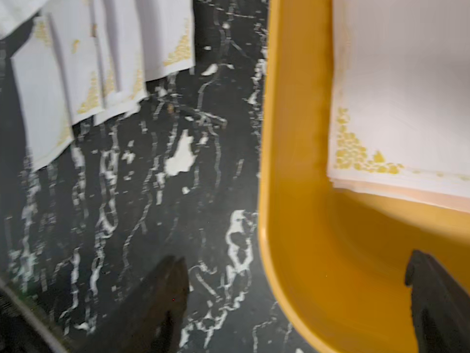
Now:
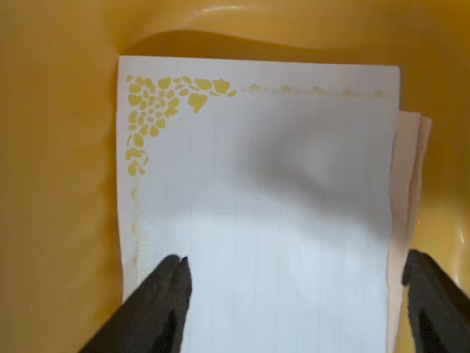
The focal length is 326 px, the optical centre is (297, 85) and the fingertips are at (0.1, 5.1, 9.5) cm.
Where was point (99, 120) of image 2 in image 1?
out of view
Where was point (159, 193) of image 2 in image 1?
[360, 2]
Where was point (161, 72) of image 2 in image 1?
out of view
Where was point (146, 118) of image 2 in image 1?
out of view
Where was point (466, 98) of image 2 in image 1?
out of view
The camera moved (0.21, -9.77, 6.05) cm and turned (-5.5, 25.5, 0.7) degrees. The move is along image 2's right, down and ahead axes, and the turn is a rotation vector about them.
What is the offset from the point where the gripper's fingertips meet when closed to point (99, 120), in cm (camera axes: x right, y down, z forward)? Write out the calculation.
Same point in image 1: out of view, so can't triangulate
Estimated depth ~ 11.1 cm
Right of the camera = (x - centre x) * depth / focal length = (99 - 297) * 11.1 / 326 = -6.7 cm
Down from the camera = (y - centre y) * depth / focal length = (120 - 85) * 11.1 / 326 = 1.2 cm
Offset = (right, down, depth) - fingertips = (-6.7, 1.2, 11.1) - (0.1, 5.1, 9.5) = (-6.8, -3.9, 1.6) cm
Between the fingers? no
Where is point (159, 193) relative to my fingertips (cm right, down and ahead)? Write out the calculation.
Same point in image 1: (360, 2)
Lens distortion: small
With the camera's turn undone = (360, 2) rotated by (5.5, -25.5, -0.7) degrees = (211, -34)
Parallax in y = -34 - 193 = -227 px
Pixels from centre = -34 - 85 = -119 px
Depth = (focal length * move down - pixels from centre * move ahead) / parallax = (326 * (-9.77) - (-119) * 6.05) / (-227) = (-3185.02 - (-719.95)) / (-227) = -2465.07 / (-227) = 10.9 cm
Right of the camera ~ -4.6 cm
Down from the camera ~ 3.4 cm
Offset = (right, down, depth) - fingertips = (-4.6, 3.4, 10.9) - (0.1, 5.1, 9.5) = (-4.7, -1.7, 1.4) cm
Between the fingers? no
